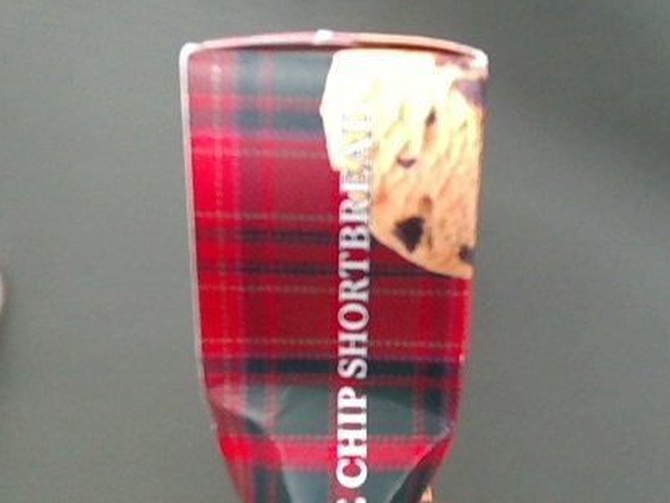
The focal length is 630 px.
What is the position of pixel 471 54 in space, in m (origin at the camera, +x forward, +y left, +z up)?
(0.087, -0.019, 0.028)

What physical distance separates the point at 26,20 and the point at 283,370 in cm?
46.0

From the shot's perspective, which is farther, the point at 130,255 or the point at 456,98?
the point at 130,255

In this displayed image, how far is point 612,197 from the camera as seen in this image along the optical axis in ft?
1.59

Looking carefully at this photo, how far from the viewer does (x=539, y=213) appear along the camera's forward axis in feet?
1.59

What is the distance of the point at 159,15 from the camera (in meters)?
0.46

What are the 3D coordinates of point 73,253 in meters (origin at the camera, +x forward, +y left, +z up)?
(0.491, 0.194, -0.002)

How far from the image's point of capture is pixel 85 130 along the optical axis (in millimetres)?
477

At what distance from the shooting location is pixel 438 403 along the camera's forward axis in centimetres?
9.4

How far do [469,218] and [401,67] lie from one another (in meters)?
0.02

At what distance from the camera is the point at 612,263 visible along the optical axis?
1.621 feet

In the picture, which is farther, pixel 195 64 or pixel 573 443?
pixel 573 443

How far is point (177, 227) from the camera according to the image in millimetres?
491

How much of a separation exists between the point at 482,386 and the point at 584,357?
0.09 metres

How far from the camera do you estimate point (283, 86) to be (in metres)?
0.09

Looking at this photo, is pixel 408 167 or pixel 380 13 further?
pixel 380 13

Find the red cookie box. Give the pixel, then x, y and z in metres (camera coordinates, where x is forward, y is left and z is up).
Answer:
[336, 307], at (0.093, 0.000, -0.008)

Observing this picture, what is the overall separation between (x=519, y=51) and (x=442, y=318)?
42.1cm
